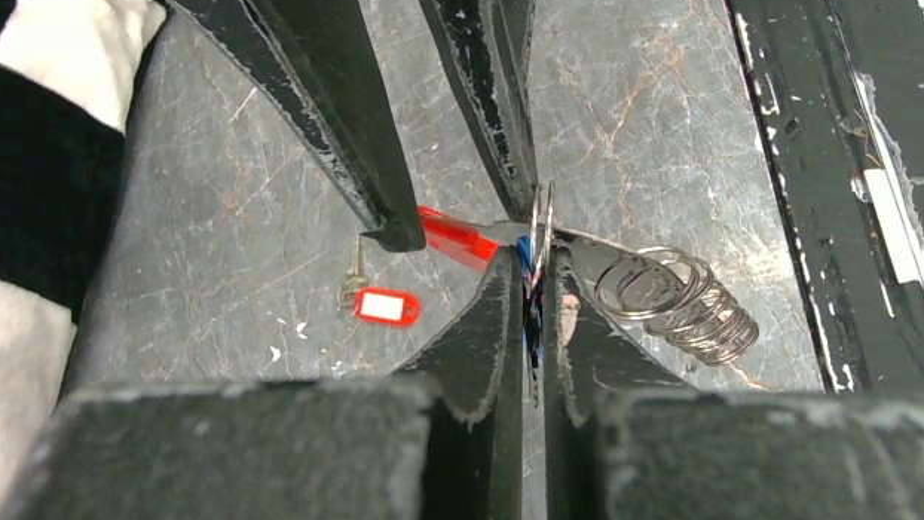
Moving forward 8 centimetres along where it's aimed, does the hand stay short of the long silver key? Yep
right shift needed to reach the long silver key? Nope
